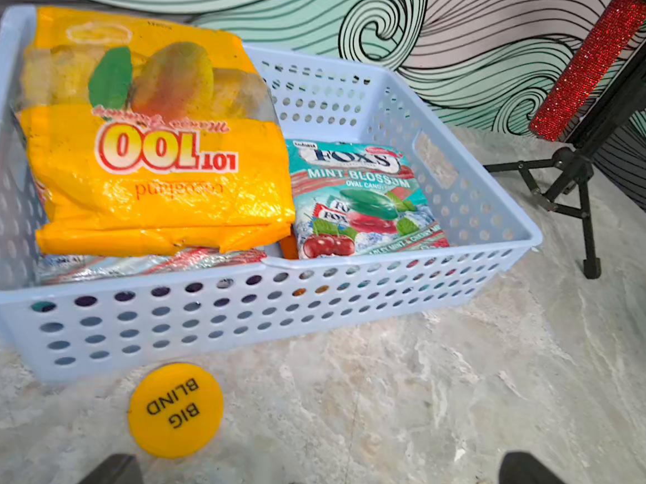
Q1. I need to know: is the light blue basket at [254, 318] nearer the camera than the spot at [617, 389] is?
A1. yes

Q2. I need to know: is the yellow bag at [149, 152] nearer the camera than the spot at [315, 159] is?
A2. yes

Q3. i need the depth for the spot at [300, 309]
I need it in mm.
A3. approx. 231 mm

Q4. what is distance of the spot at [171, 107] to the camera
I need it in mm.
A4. approx. 221 mm

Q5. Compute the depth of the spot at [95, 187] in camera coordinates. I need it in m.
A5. approx. 0.183 m

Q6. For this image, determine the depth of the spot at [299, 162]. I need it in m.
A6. approx. 0.323 m

